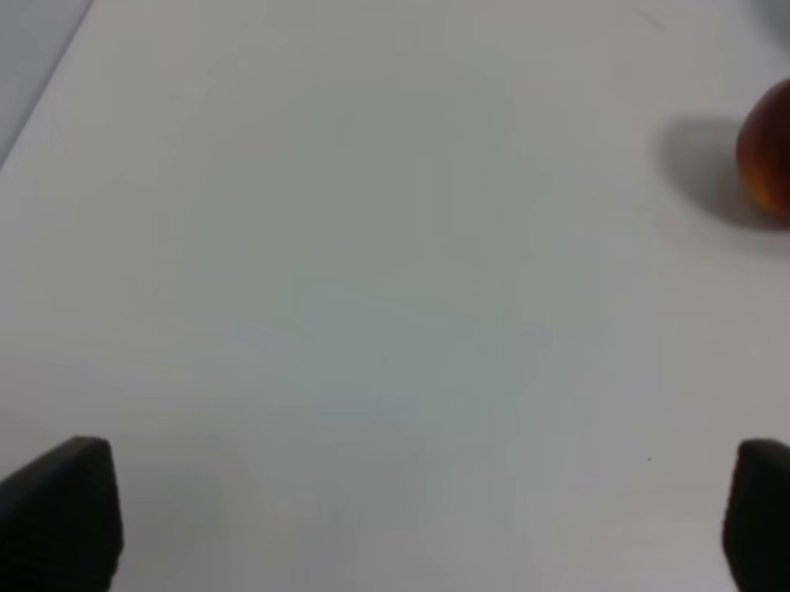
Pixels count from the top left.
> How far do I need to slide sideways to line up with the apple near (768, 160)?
From here, 18.8 cm to the right.
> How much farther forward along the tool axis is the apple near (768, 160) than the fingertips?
28.6 cm or so.
